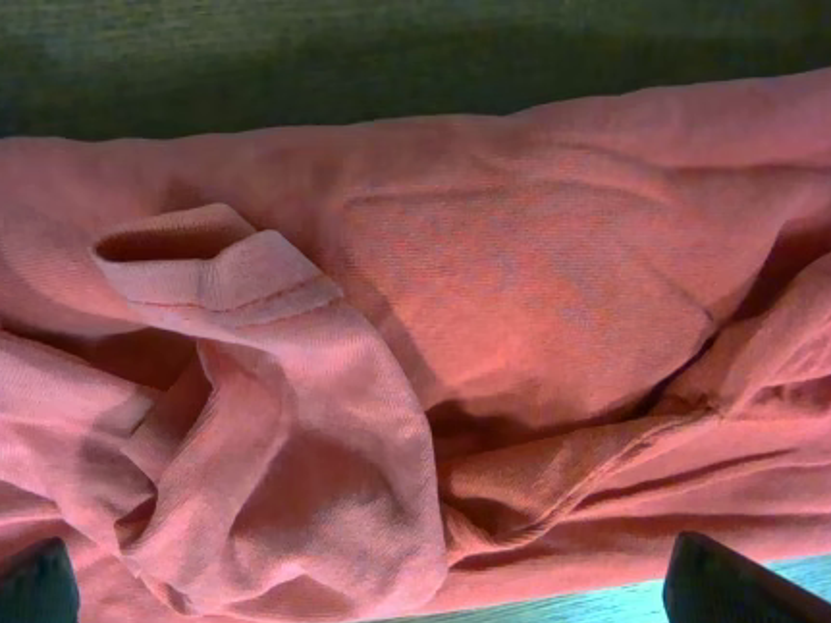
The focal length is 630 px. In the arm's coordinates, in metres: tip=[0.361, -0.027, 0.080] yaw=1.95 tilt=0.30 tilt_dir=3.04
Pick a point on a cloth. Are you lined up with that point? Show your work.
Cloth: pixel (371, 367)
Where the gripper would land: (337, 441)
Error right in the picture: about 0.006 m
Error up in the picture: about 0.021 m
Picture right, in the arm's axes = (cos(yaw), sin(yaw)) = (cos(1.95), sin(1.95)) = (-0.370, 0.929)
Picture up, in the arm's axes = (-sin(yaw), cos(yaw)) = (-0.929, -0.370)
Move = error right * picture right + error up * picture up = 0.006 * (-0.370, 0.929) + 0.021 * (-0.929, -0.370) = (-0.022, -0.002) m
Goal = tip + move = (0.361, -0.027) + (-0.022, -0.002) = (0.339, -0.029) m
Length of the move = sqrt((-0.022)^2 + (-0.002)^2) = 0.022 m
Lined up (within 0.02 m)? 0.022 >= 0.02, so no
